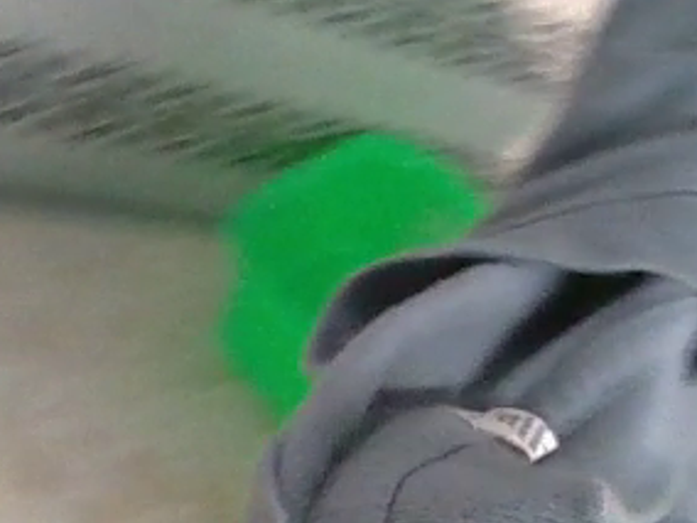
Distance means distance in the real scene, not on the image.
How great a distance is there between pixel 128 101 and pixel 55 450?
23.6 centimetres

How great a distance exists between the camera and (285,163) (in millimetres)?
742

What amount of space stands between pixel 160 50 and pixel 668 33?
43.4cm

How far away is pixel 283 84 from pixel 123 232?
0.490 feet

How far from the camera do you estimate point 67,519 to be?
0.506 meters

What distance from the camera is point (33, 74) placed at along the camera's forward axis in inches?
23.33

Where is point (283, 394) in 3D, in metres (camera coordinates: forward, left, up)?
(0.610, 0.041, -0.085)

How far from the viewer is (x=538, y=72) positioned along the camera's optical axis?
0.764 metres

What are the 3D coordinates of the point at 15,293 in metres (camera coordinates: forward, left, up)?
(0.583, 0.201, -0.020)

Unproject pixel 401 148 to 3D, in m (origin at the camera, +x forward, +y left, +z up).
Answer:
(0.746, -0.040, 0.085)

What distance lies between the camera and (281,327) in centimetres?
57.0

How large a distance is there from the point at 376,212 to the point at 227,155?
5.11 inches

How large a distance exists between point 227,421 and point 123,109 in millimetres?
214

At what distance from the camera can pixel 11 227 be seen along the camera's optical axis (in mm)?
616

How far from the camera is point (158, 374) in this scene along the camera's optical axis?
1.985ft

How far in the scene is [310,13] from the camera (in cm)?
63.4

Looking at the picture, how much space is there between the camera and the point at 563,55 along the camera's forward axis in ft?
2.491
